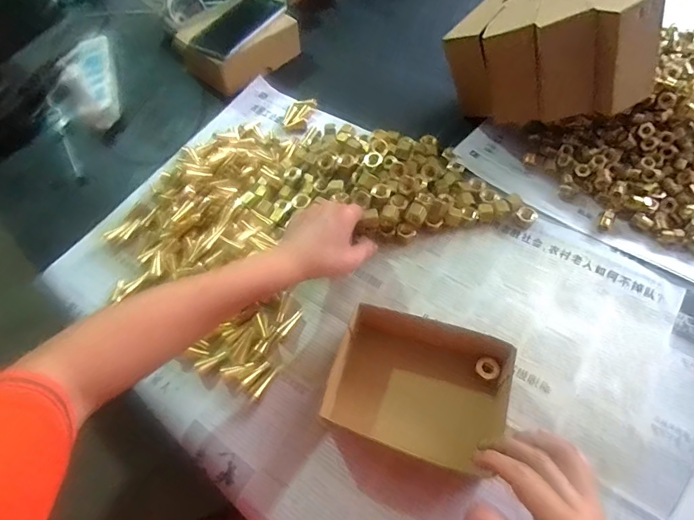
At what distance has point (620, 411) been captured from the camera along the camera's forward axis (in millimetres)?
396

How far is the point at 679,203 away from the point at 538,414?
30.6 centimetres

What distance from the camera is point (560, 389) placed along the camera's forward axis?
409 millimetres

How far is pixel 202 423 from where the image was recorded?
0.42 metres

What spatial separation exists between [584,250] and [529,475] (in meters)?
0.31

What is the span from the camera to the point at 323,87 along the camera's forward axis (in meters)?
0.70

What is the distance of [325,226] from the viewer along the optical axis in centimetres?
41.7

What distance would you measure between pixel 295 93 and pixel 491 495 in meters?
0.62

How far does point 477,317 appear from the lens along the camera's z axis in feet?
1.48

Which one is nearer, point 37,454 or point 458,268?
point 37,454

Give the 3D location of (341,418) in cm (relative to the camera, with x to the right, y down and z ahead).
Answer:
(-0.5, 15.7, 41.1)

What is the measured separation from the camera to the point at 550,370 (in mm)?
420

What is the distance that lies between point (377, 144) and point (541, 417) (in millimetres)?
363

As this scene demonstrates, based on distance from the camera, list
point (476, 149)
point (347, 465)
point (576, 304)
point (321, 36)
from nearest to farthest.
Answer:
point (347, 465) → point (576, 304) → point (476, 149) → point (321, 36)

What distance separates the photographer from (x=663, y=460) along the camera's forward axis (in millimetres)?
373

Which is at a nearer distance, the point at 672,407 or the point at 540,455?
the point at 540,455

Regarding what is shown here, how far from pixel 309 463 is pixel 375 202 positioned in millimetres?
288

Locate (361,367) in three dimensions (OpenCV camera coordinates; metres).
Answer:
(0.015, 0.110, 0.424)

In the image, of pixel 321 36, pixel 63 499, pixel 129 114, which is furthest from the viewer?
pixel 63 499

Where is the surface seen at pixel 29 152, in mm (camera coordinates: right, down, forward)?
(-490, -166, 642)

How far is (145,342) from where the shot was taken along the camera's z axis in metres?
0.33

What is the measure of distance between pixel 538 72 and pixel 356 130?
9.52 inches

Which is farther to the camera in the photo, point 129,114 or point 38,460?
point 129,114
